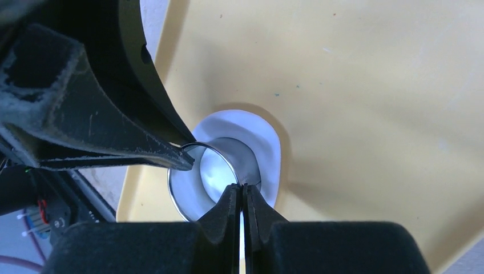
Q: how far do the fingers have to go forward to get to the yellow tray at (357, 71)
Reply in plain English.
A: 1.4 in along the approach axis.
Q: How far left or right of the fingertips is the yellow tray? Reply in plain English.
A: My estimate is 2.4 in to the right.
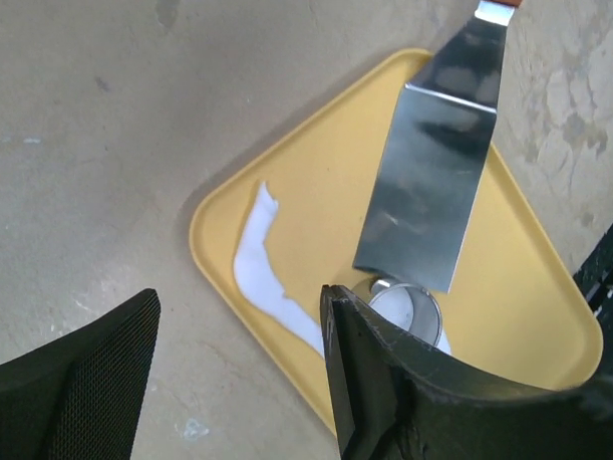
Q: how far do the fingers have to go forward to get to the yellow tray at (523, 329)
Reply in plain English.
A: 3.3 in along the approach axis.
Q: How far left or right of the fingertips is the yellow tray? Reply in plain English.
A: My estimate is 8.5 in to the right.
